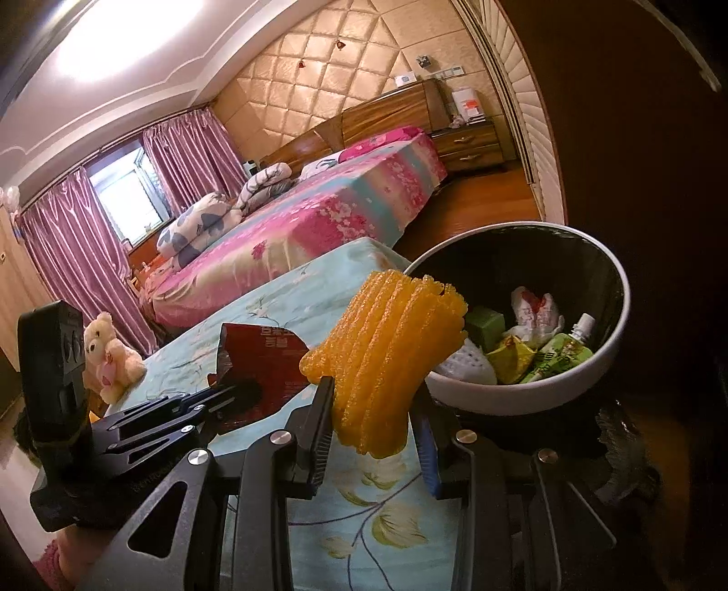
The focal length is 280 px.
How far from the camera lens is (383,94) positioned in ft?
6.074

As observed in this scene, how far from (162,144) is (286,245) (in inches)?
104.88

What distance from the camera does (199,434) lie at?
4.10 inches

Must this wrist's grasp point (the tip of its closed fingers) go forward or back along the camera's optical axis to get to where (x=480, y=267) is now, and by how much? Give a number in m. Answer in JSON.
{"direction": "forward", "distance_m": 0.150}

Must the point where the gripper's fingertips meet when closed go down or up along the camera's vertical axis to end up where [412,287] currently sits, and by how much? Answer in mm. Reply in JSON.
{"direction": "up", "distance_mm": 47}

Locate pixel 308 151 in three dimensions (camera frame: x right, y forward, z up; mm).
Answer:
(-598, 2402, 1583)

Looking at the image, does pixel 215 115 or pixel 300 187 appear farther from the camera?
pixel 215 115

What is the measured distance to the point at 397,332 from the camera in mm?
106

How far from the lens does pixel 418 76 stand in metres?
1.691

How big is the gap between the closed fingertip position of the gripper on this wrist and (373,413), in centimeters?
3.2

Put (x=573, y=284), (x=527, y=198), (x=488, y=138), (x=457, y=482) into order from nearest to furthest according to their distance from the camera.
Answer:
(x=457, y=482)
(x=573, y=284)
(x=527, y=198)
(x=488, y=138)

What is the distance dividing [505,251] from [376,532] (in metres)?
0.277

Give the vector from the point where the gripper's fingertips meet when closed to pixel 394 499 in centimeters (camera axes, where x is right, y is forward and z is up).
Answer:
(1.4, 1.0, -7.2)

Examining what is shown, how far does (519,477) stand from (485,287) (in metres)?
0.246

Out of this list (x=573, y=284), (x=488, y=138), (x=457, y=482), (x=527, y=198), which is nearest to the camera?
(x=457, y=482)

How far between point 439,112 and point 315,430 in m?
2.399

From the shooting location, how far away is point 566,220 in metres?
0.319

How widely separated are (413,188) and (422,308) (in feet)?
4.865

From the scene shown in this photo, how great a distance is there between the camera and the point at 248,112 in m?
2.342

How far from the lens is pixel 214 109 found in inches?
93.15

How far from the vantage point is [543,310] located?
0.253 metres

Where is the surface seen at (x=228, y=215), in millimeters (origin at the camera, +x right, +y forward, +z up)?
(-944, 1654, 657)

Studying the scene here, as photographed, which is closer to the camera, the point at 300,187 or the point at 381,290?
the point at 381,290

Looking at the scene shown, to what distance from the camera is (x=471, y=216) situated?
144.1 centimetres

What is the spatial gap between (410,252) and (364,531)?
4.477 ft

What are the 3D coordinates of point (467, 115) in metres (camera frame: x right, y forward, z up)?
(0.754, 1.700, 1.523)

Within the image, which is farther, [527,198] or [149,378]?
[527,198]
